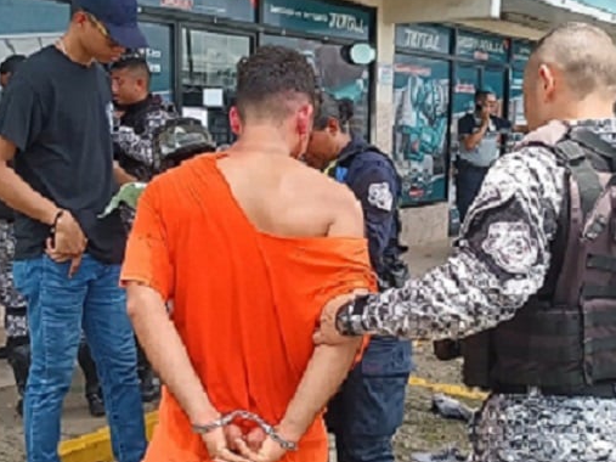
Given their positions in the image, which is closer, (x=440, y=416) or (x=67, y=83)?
(x=67, y=83)

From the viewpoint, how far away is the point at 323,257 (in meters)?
1.82

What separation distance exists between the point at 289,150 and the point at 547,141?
56 centimetres

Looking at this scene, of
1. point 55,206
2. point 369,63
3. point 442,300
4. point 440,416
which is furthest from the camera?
point 369,63

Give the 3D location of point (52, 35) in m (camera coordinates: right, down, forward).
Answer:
(-1.77, -1.35, 5.99)

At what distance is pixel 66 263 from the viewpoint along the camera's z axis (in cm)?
284

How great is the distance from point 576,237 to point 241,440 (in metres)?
0.82

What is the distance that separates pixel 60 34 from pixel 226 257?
4724mm

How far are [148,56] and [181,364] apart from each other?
16.8ft

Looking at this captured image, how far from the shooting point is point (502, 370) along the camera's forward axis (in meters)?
1.90

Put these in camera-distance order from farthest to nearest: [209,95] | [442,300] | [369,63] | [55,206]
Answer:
[369,63] > [209,95] > [55,206] > [442,300]

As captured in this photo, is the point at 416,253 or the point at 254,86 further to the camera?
the point at 416,253

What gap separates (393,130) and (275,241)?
8.04 metres

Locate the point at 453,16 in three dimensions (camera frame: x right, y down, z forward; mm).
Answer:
(1458, -2146, 8659)

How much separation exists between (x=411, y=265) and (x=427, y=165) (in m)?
2.19

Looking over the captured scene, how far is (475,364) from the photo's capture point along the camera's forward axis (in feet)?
6.46

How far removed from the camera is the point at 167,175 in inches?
74.7

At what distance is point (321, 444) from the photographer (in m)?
1.97

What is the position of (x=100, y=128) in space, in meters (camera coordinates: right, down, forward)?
(-0.73, -0.36, 3.02)

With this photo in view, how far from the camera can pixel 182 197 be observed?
6.05 ft

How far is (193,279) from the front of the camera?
6.08 ft

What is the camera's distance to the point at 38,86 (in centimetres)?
276

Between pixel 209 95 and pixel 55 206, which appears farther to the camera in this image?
pixel 209 95
